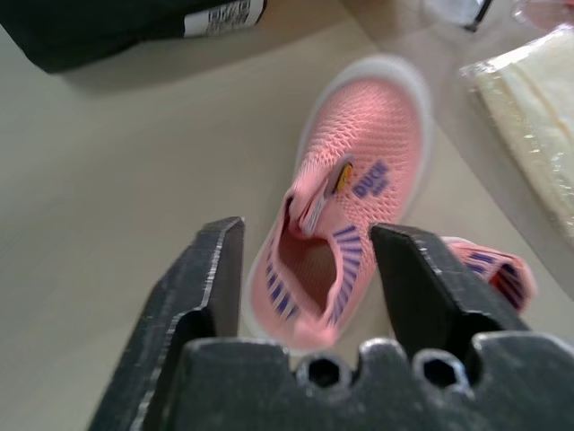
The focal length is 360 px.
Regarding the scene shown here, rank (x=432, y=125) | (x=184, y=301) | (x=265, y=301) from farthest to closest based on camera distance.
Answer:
(x=432, y=125) > (x=265, y=301) > (x=184, y=301)

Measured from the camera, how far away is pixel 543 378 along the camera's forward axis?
0.181 feet

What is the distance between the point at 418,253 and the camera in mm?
75

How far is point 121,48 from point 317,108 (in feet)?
0.430

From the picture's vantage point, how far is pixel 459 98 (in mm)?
244

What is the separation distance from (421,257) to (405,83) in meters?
0.157

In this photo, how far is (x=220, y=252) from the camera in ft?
0.248

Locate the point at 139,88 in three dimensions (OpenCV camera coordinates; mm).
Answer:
(-92, -81, 226)

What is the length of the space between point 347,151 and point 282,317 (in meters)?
0.090

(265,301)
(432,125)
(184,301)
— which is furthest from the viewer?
(432,125)

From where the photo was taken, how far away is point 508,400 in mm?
52

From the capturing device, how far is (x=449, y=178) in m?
0.231

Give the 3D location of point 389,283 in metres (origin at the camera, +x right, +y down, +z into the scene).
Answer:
(0.029, 0.018, 0.094)

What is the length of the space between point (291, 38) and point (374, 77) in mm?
87

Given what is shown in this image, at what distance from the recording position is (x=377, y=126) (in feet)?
0.630

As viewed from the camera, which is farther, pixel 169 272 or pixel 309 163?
pixel 309 163

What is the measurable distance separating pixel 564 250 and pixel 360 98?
167 millimetres

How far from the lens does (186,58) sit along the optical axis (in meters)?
0.237

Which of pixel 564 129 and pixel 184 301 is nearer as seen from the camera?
pixel 184 301

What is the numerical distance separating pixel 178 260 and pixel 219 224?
0.023m

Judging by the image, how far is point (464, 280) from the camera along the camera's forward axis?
67mm

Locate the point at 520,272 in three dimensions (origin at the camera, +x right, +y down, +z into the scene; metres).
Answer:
(0.123, 0.030, 0.181)

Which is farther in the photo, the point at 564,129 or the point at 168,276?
the point at 564,129
